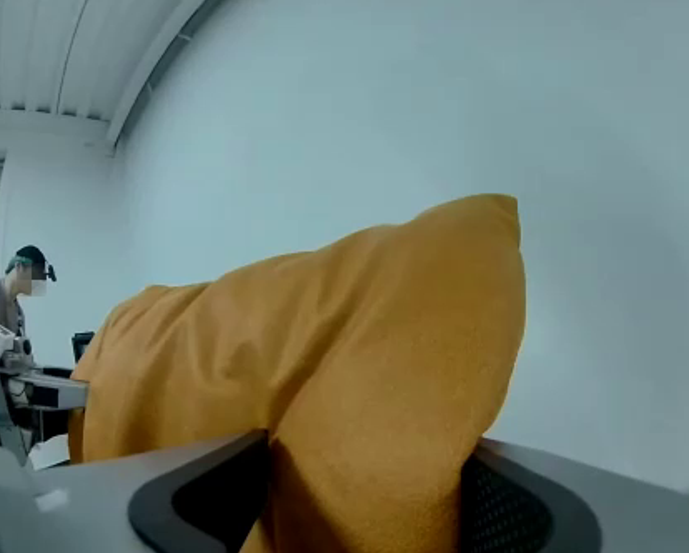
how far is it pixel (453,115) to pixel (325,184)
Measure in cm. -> about 28.3 centimetres
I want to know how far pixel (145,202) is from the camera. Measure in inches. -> about 48.5 inches
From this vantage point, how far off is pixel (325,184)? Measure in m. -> about 0.539 metres
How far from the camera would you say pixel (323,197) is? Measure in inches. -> about 21.3 inches
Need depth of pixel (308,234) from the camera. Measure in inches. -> about 22.1 inches
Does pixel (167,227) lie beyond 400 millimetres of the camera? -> yes
